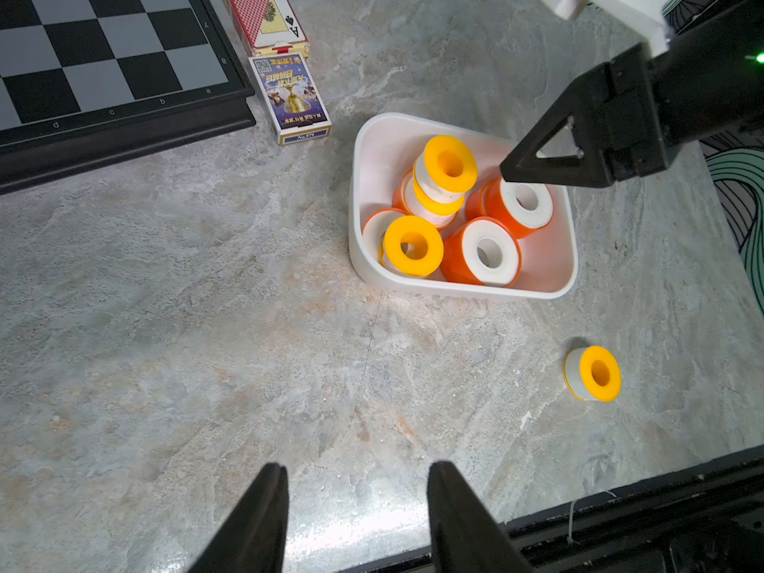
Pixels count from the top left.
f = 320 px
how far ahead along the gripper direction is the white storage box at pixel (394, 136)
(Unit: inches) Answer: 12.2 in
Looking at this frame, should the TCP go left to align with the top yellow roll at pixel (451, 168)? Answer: no
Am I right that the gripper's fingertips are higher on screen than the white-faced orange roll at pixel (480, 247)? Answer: no
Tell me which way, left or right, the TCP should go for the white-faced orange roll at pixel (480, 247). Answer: right
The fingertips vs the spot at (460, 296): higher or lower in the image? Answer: lower
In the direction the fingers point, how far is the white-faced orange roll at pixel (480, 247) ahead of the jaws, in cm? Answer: 26.0 cm
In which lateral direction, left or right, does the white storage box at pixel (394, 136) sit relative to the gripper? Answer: right
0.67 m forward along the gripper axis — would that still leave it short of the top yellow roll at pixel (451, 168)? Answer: no
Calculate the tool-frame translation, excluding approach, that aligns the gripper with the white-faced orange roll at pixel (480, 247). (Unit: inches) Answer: right by 5.1 in; down by 1.0 in
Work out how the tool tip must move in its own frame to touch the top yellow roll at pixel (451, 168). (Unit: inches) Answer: right by 3.8 in; up by 1.8 in; forward by 11.2 in
